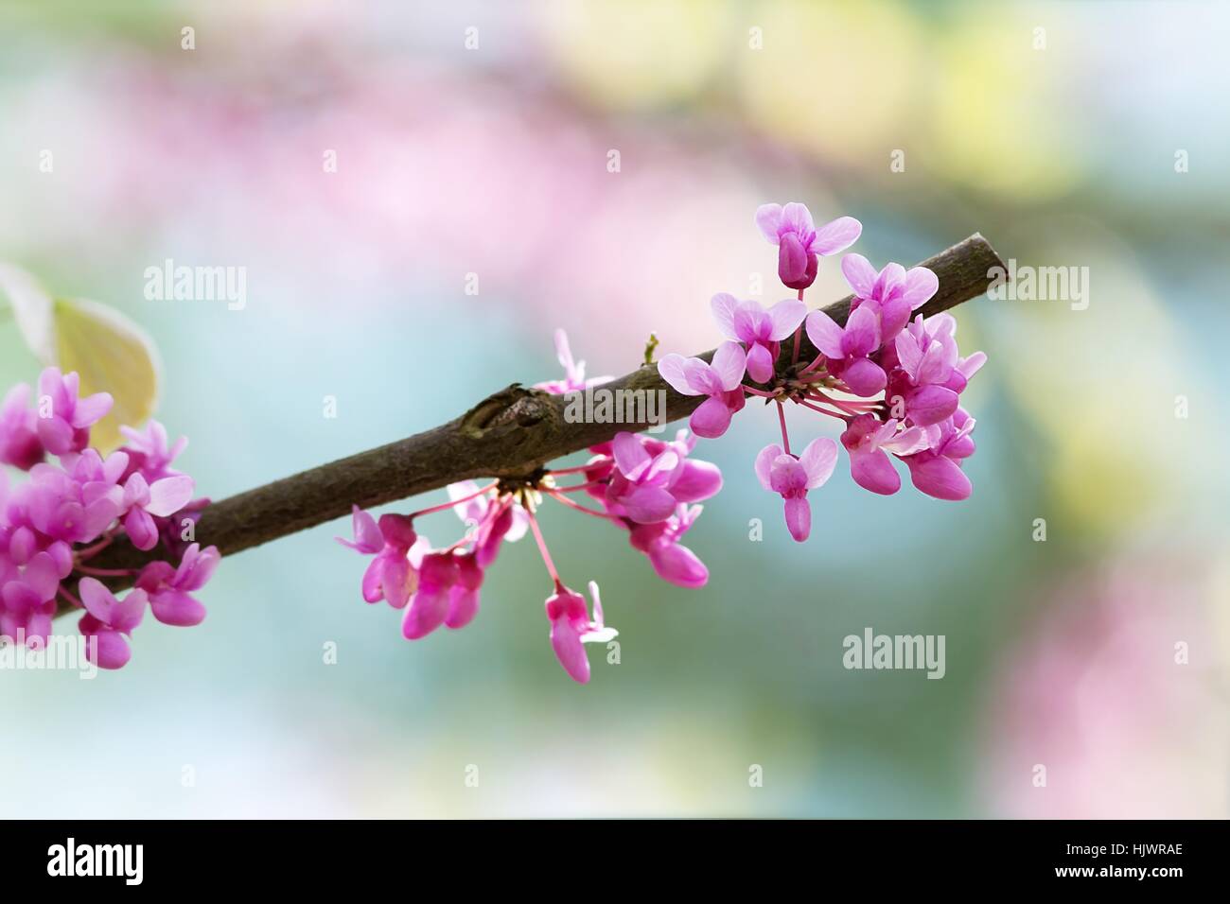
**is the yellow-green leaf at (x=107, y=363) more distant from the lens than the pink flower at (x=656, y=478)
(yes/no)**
Yes.

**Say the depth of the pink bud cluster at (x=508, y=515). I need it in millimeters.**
About 198 millimeters.

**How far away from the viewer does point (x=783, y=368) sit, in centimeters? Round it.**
About 18 centimeters.

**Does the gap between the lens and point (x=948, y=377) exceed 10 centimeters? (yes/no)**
Yes.

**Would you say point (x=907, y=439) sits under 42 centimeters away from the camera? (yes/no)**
Yes.

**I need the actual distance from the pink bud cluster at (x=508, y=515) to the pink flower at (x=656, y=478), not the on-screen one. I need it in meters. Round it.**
About 0.02 meters.

